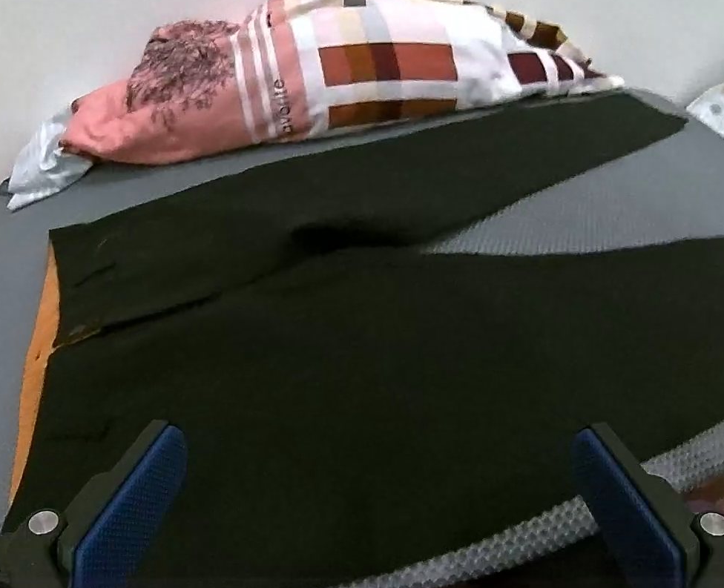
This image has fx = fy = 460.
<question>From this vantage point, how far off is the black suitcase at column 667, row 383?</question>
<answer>black suitcase not visible</answer>
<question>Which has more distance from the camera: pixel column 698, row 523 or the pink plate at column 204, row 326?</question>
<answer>pink plate not found</answer>
